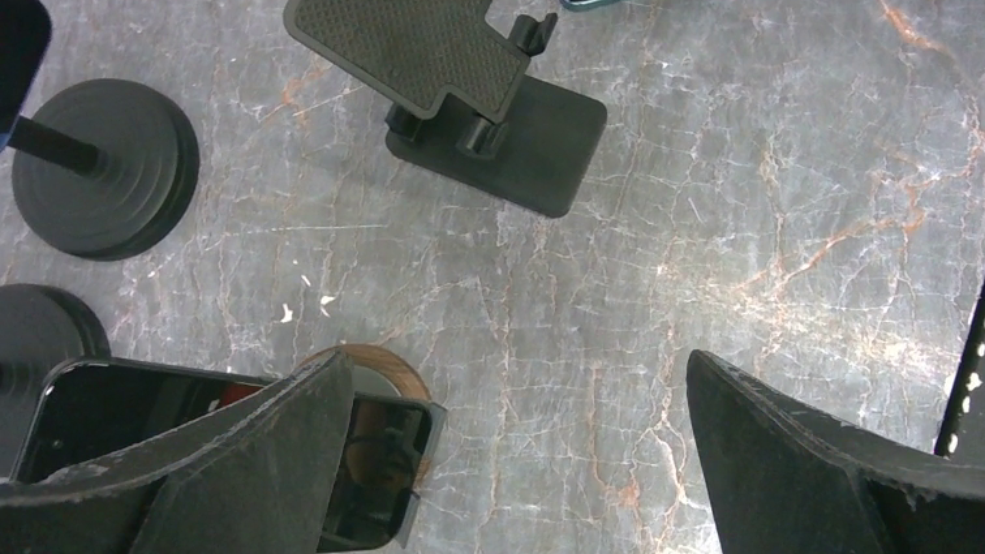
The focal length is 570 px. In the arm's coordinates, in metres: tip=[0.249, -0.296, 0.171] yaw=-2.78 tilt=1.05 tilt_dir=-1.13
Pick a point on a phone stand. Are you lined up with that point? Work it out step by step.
Phone stand: at (487, 127)
Spot straight below the gripper: (565, 377)
Gap right in the image: about -0.027 m
Gap up in the image: about 0.110 m
Image right, in the arm's axes = (cos(yaw), sin(yaw)) = (cos(-2.78), sin(-2.78)) = (-0.935, -0.354)
Image up, in the arm's axes = (-sin(yaw), cos(yaw)) = (0.354, -0.935)
Move = gap right * image right + gap up * image up = -0.027 * (-0.935, -0.354) + 0.110 * (0.354, -0.935) = (0.064, -0.093) m
Target = tip + move = (0.249, -0.296) + (0.064, -0.093) = (0.313, -0.389) m
Length of the move = sqrt(0.064^2 + (-0.093)^2) = 0.113 m
Lined up (within 0.02 m)? 0.113 >= 0.02, so no
